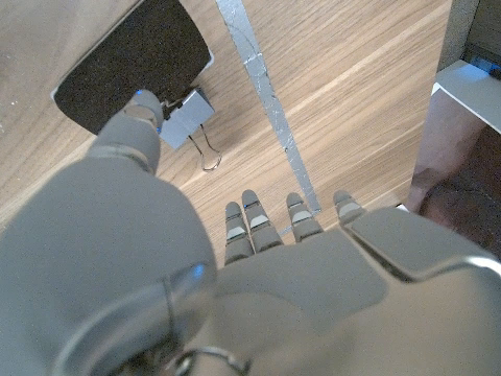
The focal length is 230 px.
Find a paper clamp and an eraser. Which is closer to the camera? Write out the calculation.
Paper clamp: at (186, 113), depth ≈ 20.0 cm
Eraser: at (128, 63), depth ≈ 16.1 cm
Depths: 16.1 < 20.0
Answer: eraser
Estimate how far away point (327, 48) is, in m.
0.238
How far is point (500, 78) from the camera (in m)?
1.410
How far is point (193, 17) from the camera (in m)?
0.181
